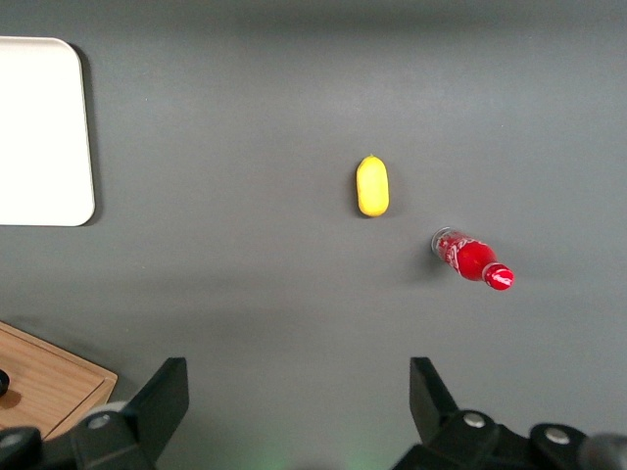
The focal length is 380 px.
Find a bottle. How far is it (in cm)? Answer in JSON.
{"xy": [464, 254], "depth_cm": 46.2}
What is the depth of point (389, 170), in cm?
56.8
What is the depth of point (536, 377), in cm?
64.0
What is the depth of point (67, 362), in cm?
58.5
